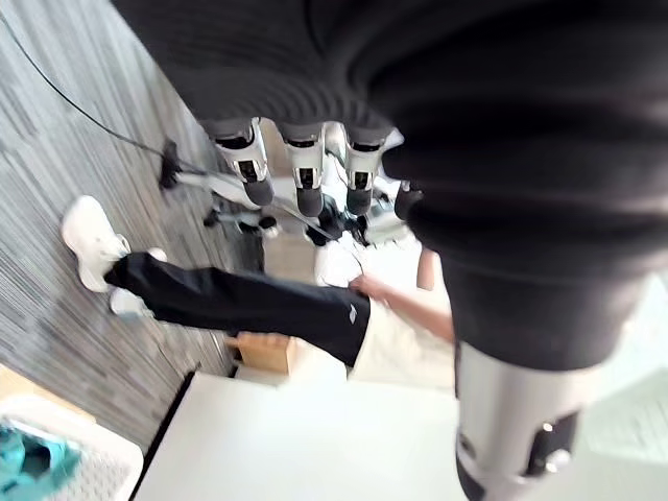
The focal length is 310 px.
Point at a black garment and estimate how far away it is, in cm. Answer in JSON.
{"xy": [205, 297], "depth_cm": 83.3}
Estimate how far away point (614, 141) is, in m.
0.042
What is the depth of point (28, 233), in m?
0.767
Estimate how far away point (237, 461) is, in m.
1.324
